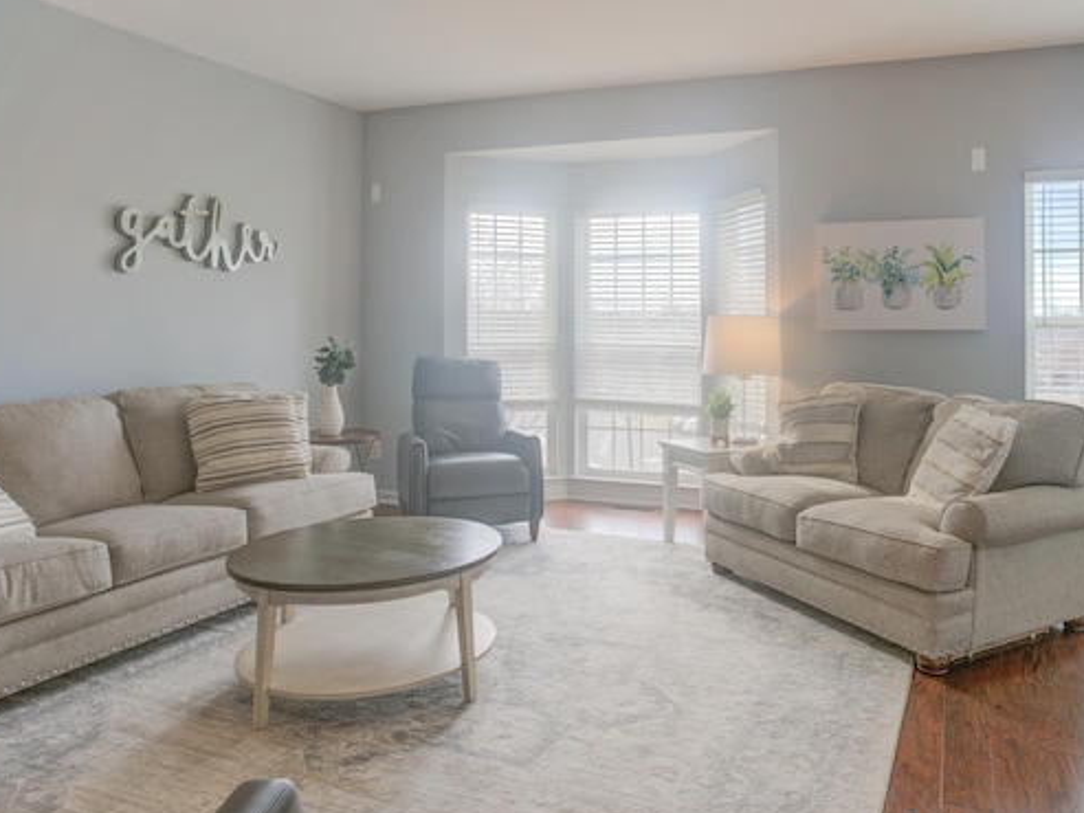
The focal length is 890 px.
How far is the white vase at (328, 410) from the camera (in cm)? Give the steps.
Endpoints: (335, 385), (328, 437)
Physical size ≈ 32.1 cm
Size in the image = √((335 - 328)² + (437 - 385)²) = 52 px
Distance = focal length · physical size / size in the image = 890 · 32.1 / 52 = 549.4 cm
